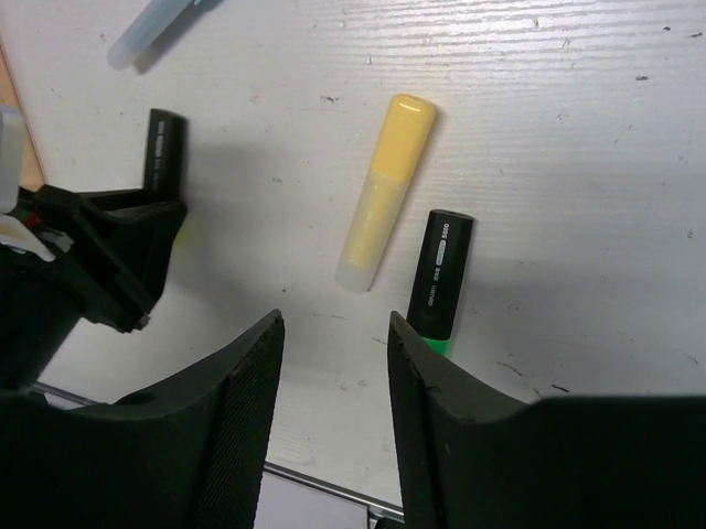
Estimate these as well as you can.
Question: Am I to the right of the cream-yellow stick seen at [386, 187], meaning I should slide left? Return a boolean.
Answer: False

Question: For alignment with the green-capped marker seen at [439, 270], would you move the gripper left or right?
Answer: Right

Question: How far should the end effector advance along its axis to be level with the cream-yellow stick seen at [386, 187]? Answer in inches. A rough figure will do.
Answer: ~4 in

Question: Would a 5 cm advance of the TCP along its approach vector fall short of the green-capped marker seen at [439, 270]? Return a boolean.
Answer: True

